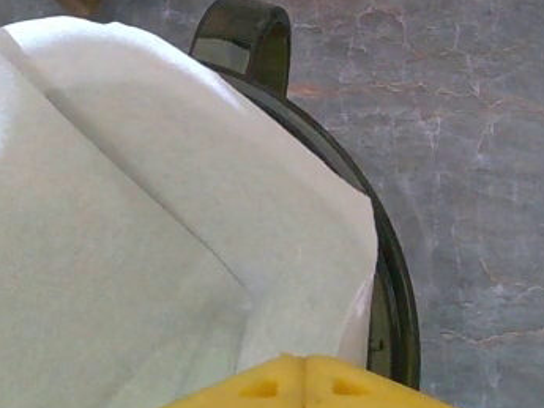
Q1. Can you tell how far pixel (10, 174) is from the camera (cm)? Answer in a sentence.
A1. The distance between the lens and pixel (10, 174) is 11.1 cm.

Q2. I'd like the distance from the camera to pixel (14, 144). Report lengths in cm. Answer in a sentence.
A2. The distance between the lens and pixel (14, 144) is 10.9 cm.

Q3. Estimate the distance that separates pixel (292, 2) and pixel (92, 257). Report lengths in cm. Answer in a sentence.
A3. Going straight from pixel (292, 2) to pixel (92, 257) covers 20.8 cm.

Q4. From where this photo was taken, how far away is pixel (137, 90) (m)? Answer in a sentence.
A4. The distance between the lens and pixel (137, 90) is 0.110 m.

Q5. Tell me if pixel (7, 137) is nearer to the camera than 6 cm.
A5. no

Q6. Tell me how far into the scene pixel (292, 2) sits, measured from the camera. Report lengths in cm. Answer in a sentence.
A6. In this image, the depth of pixel (292, 2) is roughly 29.8 cm.

